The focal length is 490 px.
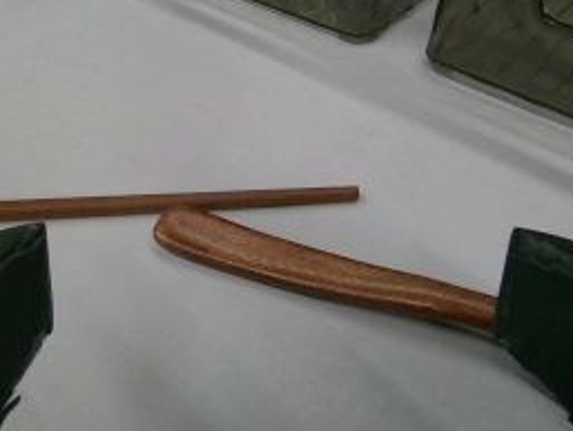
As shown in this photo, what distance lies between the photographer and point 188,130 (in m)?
0.186

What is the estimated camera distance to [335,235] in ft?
0.506

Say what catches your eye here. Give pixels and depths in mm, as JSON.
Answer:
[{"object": "wooden spoon", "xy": [297, 264], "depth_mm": 141}]

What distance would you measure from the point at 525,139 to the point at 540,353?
11.8 cm

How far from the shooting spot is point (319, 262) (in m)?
0.141

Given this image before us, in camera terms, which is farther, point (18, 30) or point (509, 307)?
point (18, 30)

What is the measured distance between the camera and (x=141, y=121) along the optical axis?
0.625 ft

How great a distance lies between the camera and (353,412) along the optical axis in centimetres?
12.1

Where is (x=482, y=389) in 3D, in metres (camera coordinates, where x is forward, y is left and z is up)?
(0.125, -0.047, -0.042)

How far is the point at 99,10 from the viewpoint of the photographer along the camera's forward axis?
0.251m

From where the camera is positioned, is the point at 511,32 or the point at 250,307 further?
the point at 511,32

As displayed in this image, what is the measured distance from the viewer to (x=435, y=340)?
0.133 m

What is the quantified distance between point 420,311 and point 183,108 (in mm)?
121

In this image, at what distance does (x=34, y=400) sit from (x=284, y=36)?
0.181 m

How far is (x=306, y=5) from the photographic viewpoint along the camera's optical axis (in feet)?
0.737

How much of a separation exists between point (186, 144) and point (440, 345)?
0.110m

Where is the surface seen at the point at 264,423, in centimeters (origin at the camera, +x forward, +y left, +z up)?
(11.9, 0.6, -5.0)

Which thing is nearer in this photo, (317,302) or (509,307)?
(509,307)
